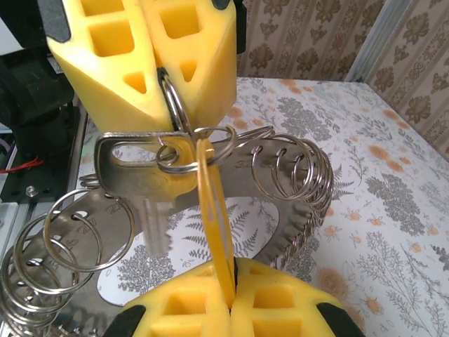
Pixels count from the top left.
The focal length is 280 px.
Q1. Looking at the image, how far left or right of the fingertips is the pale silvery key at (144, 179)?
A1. 2.4 cm to the left.

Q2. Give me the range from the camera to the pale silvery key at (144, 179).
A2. About 7.8 cm.

